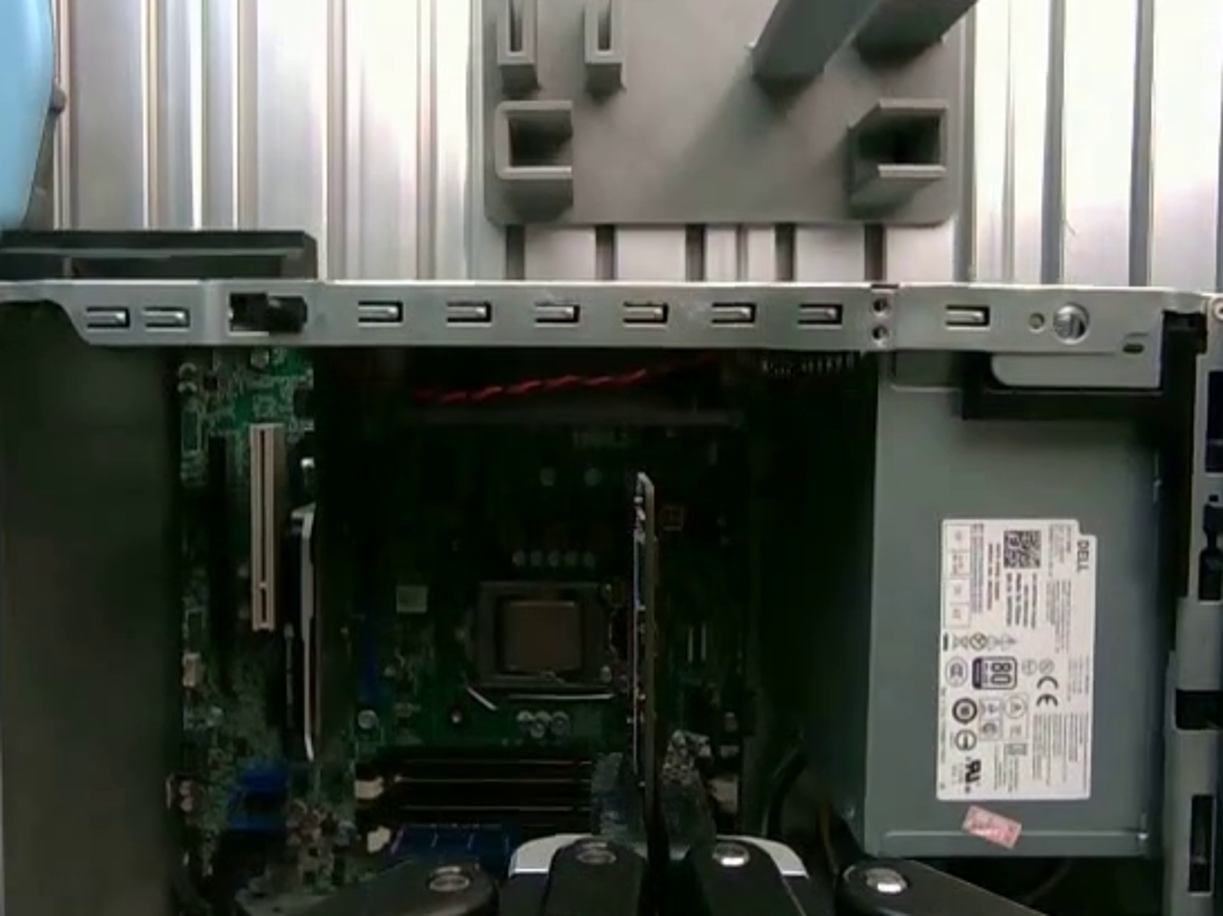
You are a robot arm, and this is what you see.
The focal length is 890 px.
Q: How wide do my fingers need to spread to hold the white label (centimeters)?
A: Approx. 4cm
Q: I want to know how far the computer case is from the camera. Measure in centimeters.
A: Approx. 22cm
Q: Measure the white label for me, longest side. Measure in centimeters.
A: Approx. 8cm
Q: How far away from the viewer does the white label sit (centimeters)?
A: Approx. 24cm
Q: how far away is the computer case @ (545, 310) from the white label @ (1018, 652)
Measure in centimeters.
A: Approx. 16cm
